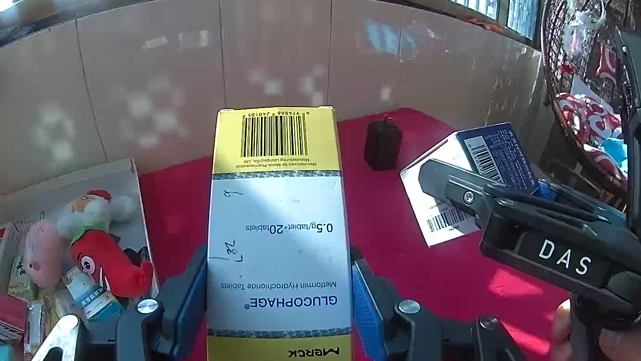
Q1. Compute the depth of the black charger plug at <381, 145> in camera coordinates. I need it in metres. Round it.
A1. 0.39 metres

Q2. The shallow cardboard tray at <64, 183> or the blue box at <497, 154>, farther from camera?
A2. the shallow cardboard tray

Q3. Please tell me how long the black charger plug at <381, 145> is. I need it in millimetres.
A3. 81 millimetres

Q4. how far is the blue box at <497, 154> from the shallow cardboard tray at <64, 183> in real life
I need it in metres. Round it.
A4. 0.48 metres

